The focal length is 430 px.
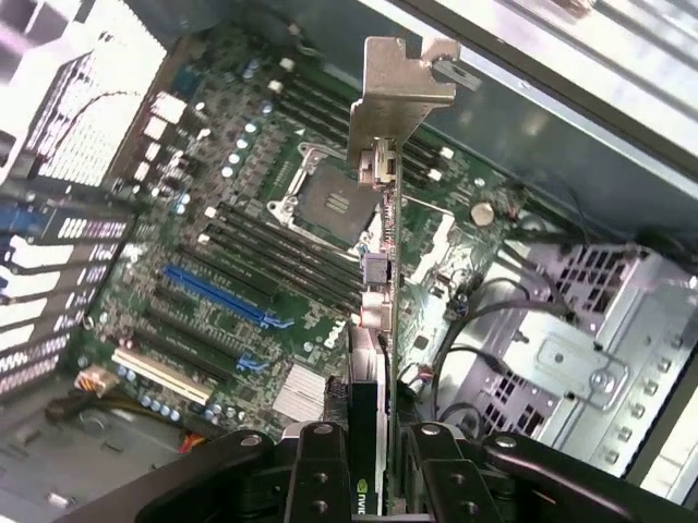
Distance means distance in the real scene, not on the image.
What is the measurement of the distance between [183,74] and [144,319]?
0.206 meters

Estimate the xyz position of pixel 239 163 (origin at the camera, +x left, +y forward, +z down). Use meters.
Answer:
(0.091, 0.358, -0.086)

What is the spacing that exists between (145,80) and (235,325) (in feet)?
0.660

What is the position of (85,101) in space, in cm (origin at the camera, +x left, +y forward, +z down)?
(15.7, 25.5, -9.9)

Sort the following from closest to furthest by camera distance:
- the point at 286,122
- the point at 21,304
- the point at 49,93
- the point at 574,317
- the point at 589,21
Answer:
the point at 49,93, the point at 21,304, the point at 574,317, the point at 286,122, the point at 589,21

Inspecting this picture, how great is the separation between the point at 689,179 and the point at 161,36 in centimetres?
34.0

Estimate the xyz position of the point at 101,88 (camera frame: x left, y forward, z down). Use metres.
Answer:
(0.154, 0.266, -0.111)

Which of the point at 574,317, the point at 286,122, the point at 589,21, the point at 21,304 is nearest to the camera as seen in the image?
the point at 21,304

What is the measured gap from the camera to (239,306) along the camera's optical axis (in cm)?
35.8

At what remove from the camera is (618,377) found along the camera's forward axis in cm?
30.2

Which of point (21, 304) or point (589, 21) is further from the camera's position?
point (589, 21)

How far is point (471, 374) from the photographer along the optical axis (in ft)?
1.292

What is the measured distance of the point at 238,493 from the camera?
9.2 cm

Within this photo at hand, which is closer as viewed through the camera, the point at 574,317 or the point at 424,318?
the point at 574,317

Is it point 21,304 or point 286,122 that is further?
point 286,122

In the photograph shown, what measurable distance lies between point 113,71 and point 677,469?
1.568 ft

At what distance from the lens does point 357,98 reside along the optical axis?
35.9 centimetres

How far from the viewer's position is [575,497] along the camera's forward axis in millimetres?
83

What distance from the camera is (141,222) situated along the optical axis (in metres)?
0.361

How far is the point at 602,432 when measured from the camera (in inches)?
12.06

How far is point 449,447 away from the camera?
0.322 ft

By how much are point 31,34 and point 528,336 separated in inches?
17.11

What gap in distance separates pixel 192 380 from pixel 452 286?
23.7 centimetres
